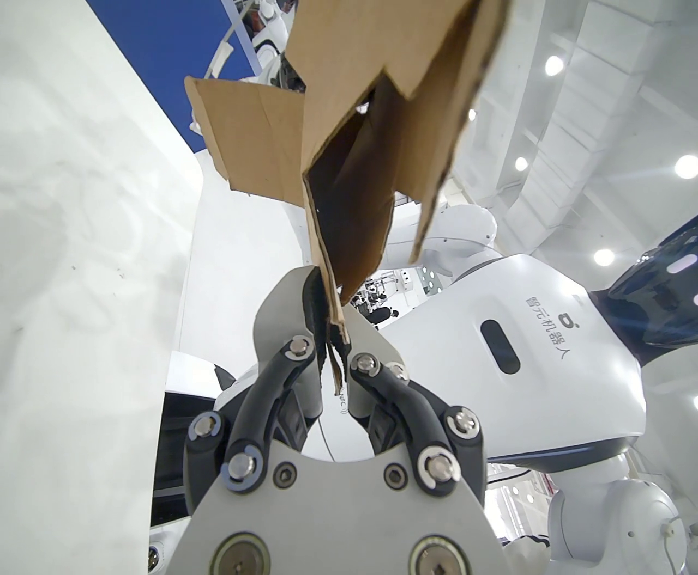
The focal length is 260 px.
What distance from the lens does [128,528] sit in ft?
0.726

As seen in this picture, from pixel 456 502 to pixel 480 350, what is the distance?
314mm

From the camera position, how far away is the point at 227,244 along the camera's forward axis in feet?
6.976

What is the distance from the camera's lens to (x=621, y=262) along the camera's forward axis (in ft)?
10.793

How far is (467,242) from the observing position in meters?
0.460

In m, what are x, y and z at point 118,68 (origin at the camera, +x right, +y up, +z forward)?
(-0.350, 0.355, 0.370)

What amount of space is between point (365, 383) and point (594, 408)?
336 millimetres

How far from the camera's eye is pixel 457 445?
2.68 inches

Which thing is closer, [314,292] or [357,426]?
[314,292]

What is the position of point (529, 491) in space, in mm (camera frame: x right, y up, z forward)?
(3214, -3351, 4138)

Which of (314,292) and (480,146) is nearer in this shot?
(314,292)

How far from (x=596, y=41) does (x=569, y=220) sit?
2326 millimetres

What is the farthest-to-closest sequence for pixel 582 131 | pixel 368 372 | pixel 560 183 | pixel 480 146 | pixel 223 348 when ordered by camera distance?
1. pixel 480 146
2. pixel 560 183
3. pixel 582 131
4. pixel 223 348
5. pixel 368 372

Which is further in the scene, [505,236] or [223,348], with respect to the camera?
[505,236]

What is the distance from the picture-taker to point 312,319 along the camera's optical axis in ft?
0.356

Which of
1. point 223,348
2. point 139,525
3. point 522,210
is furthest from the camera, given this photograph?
point 522,210

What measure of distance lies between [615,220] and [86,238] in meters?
5.018

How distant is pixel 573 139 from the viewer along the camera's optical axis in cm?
329.4

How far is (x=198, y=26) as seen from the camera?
0.645 metres

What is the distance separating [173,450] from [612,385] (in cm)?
90.1

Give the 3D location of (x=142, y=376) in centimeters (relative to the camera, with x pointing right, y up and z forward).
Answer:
(-22.9, -9.5, 29.2)

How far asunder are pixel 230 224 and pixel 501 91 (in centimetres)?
484.5

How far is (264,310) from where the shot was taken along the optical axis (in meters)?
0.111
